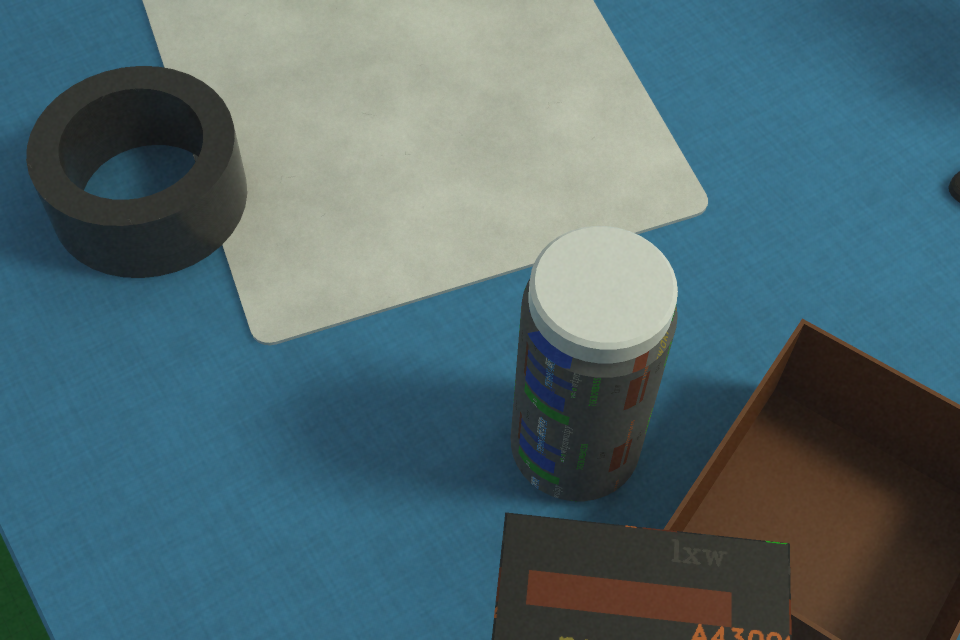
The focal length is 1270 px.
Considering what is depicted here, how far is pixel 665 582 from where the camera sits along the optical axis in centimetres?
41.3

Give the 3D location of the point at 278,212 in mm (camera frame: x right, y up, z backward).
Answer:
(-113, 60, -710)

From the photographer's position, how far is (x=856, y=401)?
2.035 feet

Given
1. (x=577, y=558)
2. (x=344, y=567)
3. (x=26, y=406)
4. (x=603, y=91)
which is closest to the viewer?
(x=577, y=558)

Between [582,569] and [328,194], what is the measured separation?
0.359m

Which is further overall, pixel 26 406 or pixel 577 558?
pixel 26 406

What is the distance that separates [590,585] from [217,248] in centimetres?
35.9

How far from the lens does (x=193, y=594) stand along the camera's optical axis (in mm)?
596

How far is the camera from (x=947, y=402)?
0.579 m

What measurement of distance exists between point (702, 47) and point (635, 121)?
78 mm

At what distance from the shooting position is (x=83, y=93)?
690 mm

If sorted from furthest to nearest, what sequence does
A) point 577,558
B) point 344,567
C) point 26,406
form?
point 26,406 > point 344,567 > point 577,558

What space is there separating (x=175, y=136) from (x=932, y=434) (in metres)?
0.438

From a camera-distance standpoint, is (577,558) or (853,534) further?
(853,534)

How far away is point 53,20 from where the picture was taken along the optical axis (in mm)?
788

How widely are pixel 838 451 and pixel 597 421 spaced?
16.1 cm

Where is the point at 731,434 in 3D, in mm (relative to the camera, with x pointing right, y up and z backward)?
(113, -51, -568)

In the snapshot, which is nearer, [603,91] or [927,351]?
[927,351]

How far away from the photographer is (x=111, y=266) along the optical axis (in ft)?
2.224

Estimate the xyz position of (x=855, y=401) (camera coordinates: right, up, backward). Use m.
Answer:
(0.184, -0.040, -0.621)

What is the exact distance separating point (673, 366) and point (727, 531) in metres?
0.095

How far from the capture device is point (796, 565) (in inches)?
23.81

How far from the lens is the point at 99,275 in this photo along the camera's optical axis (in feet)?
2.260
